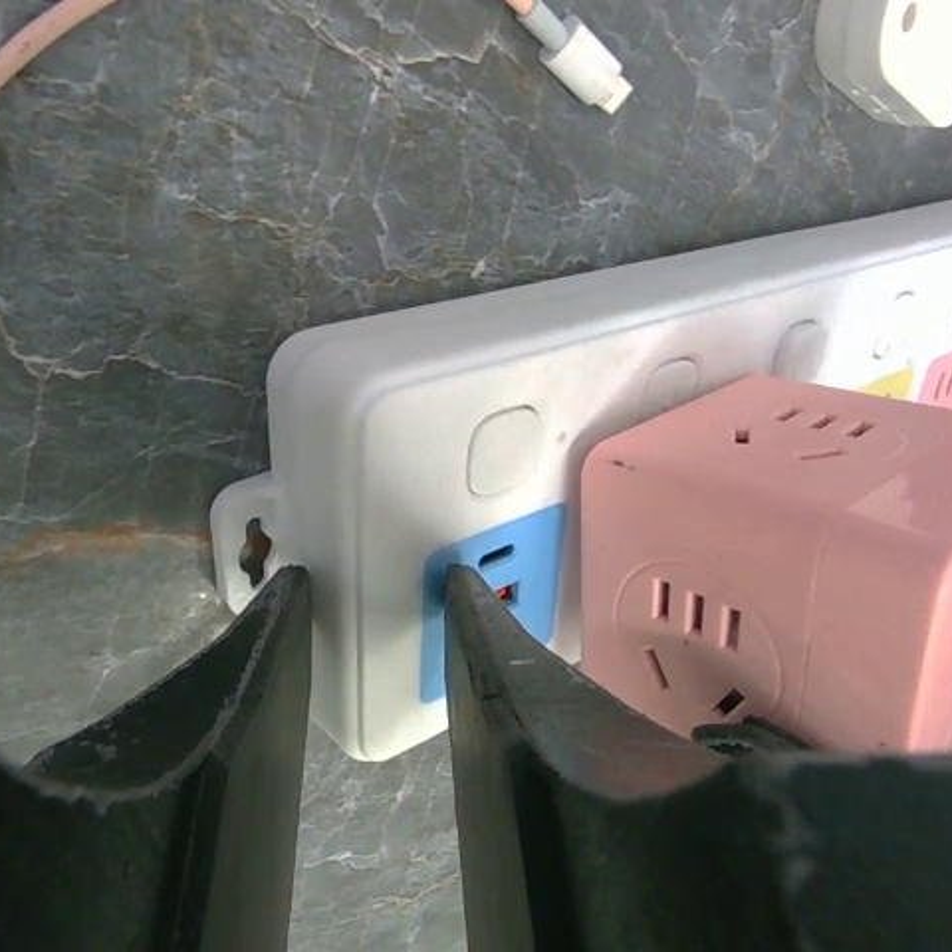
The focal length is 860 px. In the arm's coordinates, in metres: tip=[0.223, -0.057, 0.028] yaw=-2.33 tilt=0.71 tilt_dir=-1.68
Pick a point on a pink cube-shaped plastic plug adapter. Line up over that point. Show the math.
Pink cube-shaped plastic plug adapter: at (832, 526)
Spot straight below the gripper: (375, 586)
Gap right in the image ~ 0.038 m
Gap up in the image ~ 0.027 m
Image right, in the arm's axes = (cos(yaw), sin(yaw)) = (cos(-2.33), sin(-2.33)) = (-0.688, -0.725)
Image up, in the arm's axes = (-sin(yaw), cos(yaw)) = (0.725, -0.688)
Move = gap right * image right + gap up * image up = 0.038 * (-0.688, -0.725) + 0.027 * (0.725, -0.688) = (-0.007, -0.046) m
Target = tip + move = (0.223, -0.057) + (-0.007, -0.046) = (0.216, -0.103) m
Distance to move = sqrt((-0.007)**2 + (-0.046)**2) = 0.047 m
Lined up already (within 0.02 m)? 0.047 >= 0.02, so no
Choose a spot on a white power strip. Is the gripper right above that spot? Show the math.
White power strip: at (445, 405)
Spot straight below the gripper: (375, 586)
Gap right in the image ~ 0.007 m
Gap up in the image ~ 0.036 m
Image right, in the arm's axes = (cos(yaw), sin(yaw)) = (cos(-2.33), sin(-2.33)) = (-0.688, -0.725)
Image up, in the arm's axes = (-sin(yaw), cos(yaw)) = (0.725, -0.688)
Move = gap right * image right + gap up * image up = 0.007 * (-0.688, -0.725) + 0.036 * (0.725, -0.688) = (0.021, -0.030) m
Target = tip + move = (0.223, -0.057) + (0.021, -0.030) = (0.244, -0.087) m
Distance to move = sqrt(0.021**2 + (-0.030)**2) = 0.037 m
Lined up (within 0.02 m)? 0.037 >= 0.02, so no
